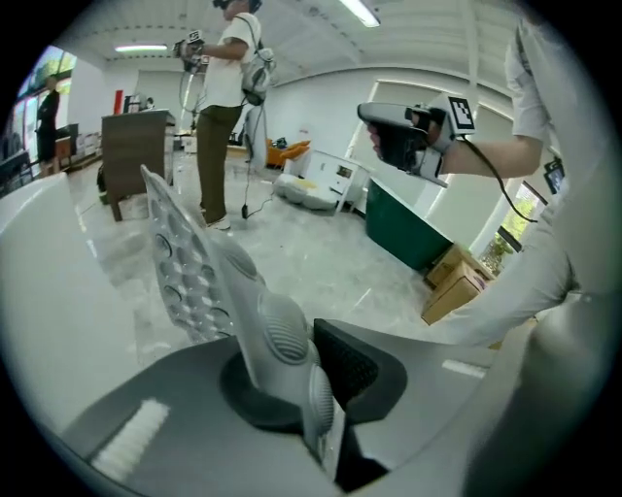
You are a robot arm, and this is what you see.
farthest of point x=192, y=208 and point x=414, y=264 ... point x=414, y=264
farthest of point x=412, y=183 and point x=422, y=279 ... point x=412, y=183
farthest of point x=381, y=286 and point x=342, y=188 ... point x=342, y=188
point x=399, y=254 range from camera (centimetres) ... 151
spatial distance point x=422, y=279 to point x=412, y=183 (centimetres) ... 134
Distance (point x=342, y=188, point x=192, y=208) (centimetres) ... 184
